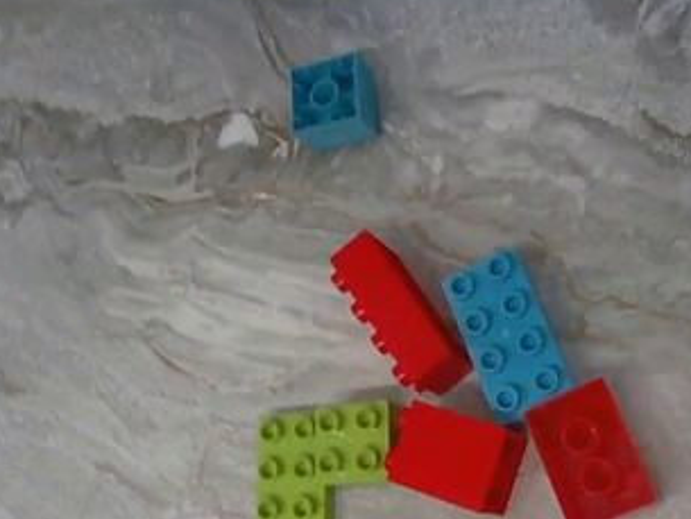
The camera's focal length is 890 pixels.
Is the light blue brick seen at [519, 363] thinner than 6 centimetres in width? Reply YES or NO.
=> YES
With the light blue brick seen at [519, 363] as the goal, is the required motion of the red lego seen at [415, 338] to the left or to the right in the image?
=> right
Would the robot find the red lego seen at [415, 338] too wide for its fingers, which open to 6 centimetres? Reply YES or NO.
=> NO
